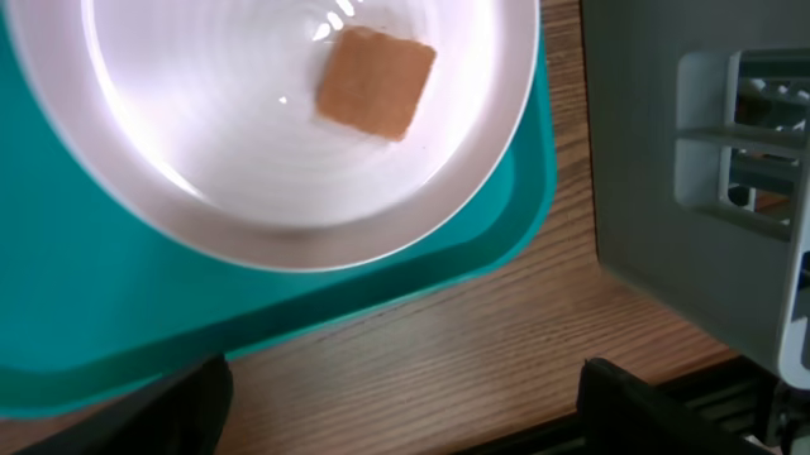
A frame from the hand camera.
By how much should the gripper move forward to bring its tips level with the teal tray at (124, 305)?
(1) 8.9 cm (2) 78.6 cm (3) 18.4 cm (4) 38.0 cm
(1)
By how much should the gripper move forward to bring its tips level with the pale plate at (175, 81)?
(1) 10.2 cm (2) 17.4 cm (3) 29.8 cm (4) 51.2 cm
(1)
Checking alignment with the pale plate at (175, 81): does the arm go left or right?
(1) right (2) left
(2)
The teal tray at (124, 305), left of the hand or right of it?
(1) left (2) right
(1)
